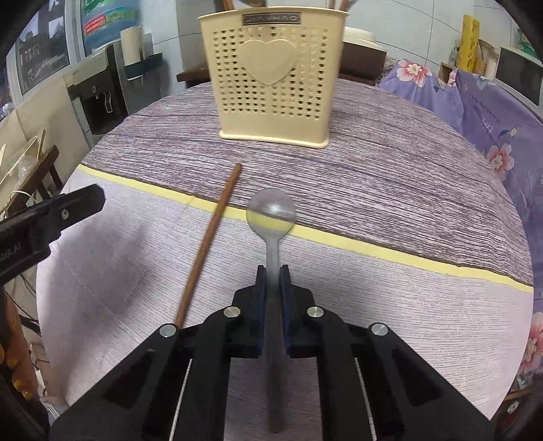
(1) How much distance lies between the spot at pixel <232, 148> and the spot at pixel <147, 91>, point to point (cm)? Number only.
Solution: 86.8
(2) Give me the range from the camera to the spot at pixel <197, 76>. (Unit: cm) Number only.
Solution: 65.8
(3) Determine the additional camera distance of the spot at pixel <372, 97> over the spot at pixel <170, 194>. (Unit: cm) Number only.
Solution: 18.9
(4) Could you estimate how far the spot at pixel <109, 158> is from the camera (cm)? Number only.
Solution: 23.4
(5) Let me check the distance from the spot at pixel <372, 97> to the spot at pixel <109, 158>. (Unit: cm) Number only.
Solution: 51.8
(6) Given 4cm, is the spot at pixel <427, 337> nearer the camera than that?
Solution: Nope
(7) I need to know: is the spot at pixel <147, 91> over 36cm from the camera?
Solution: Yep
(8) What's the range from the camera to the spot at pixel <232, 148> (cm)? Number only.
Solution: 22.1
